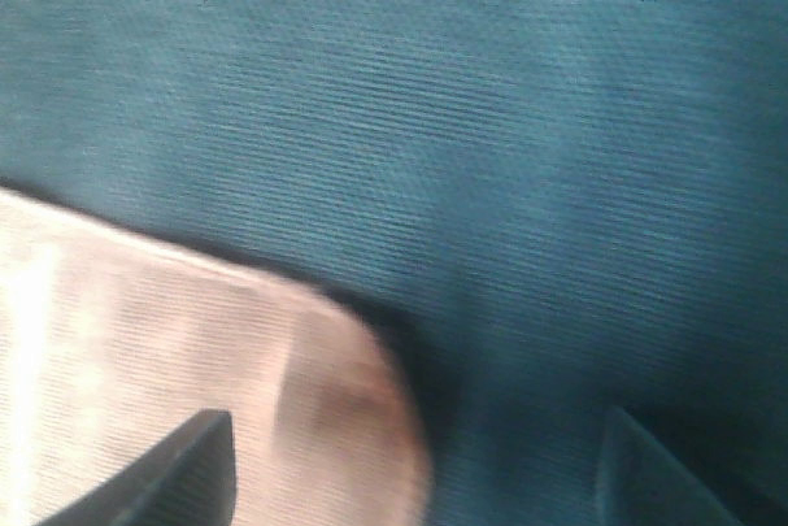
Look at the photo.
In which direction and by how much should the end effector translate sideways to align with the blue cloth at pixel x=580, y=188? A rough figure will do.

Right: 31 millimeters

